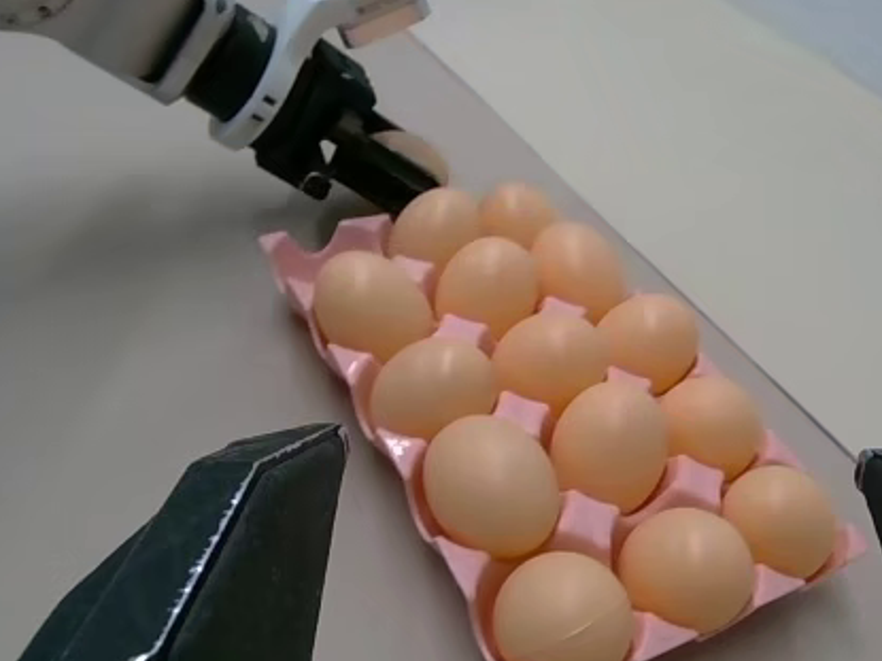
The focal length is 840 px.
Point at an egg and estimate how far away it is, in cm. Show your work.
Position in the image: (562, 608)
Edges: (496, 598), (629, 642)
Apparent size = sqrt((629 - 496)**2 + (642 - 598)**2) = 140 px
Physical size ~ 3.9 cm
Distance = focal length * physical size / apparent size = 840 * 3.9 / 140 = 23.4 cm
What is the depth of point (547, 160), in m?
0.513
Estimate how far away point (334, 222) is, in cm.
41.8
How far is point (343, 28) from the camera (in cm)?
36.8
